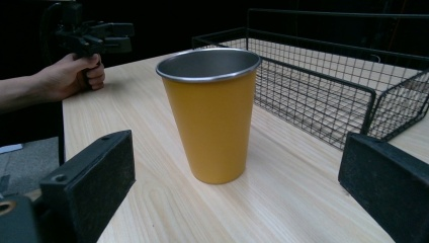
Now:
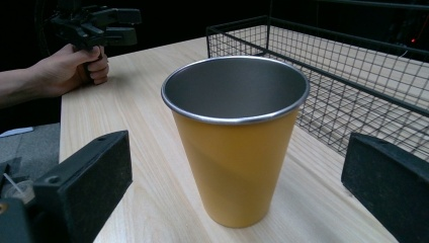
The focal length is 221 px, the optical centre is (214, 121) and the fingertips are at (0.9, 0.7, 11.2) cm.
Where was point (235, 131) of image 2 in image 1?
[210, 88]
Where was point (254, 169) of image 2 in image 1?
[227, 122]
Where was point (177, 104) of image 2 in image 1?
[167, 73]
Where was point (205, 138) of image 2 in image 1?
[189, 96]
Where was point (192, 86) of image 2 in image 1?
[179, 71]
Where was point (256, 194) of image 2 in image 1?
[231, 148]
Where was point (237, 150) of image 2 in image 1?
[213, 104]
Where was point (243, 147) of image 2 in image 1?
[217, 101]
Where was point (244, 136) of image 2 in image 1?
[217, 92]
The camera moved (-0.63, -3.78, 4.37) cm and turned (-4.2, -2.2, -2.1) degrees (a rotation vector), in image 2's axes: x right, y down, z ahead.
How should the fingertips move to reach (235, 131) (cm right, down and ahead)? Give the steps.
In image 1: (210, 88)
Lens distortion: small
Corrected for the turn = (210, 88) rotated by (4.2, 2.2, 2.1) degrees = (220, 71)
Disparity in y = 71 - 131 = -60 px
Pixels from centre = 71 - 121 = -50 px
Depth = (focal length * move down - pixels from centre * move ahead) / disparity = (221 * (-3.78) - (-50) * 4.37) / (-60) = (-835.38 - (-218.5)) / (-60) = -616.88 / (-60) = 10.3 cm
Right of the camera = (x - centre x) * depth / focal length = (235 - 214) * 10.3 / 221 = 1.0 cm
Down from the camera = (y - centre y) * depth / focal length = (131 - 121) * 10.3 / 221 = 0.5 cm
Offset = (right, down, depth) - fingertips = (1.0, 0.5, 10.3) - (0.9, 0.7, 11.2) = (0.1, -0.2, -0.9) cm
Would the fingertips close on that exact spot? yes
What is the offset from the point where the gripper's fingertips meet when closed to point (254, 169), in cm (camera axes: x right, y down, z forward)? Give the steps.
In image 1: (227, 122)
Lens distortion: small
Corrected for the turn = (227, 122) rotated by (4.2, 2.2, 2.1) degrees = (236, 106)
Disparity in y = 106 - 169 = -63 px
Pixels from centre = 106 - 121 = -15 px
Depth = (focal length * move down - pixels from centre * move ahead) / disparity = (221 * (-3.78) - (-15) * 4.37) / (-63) = (-835.38 - (-65.55)) / (-63) = -769.83 / (-63) = 12.2 cm
Right of the camera = (x - centre x) * depth / focal length = (254 - 214) * 12.2 / 221 = 2.2 cm
Down from the camera = (y - centre y) * depth / focal length = (169 - 121) * 12.2 / 221 = 2.6 cm
Offset = (right, down, depth) - fingertips = (2.2, 2.6, 12.2) - (0.9, 0.7, 11.2) = (1.3, 1.9, 1.0) cm
Would the fingertips close on that exact spot? no
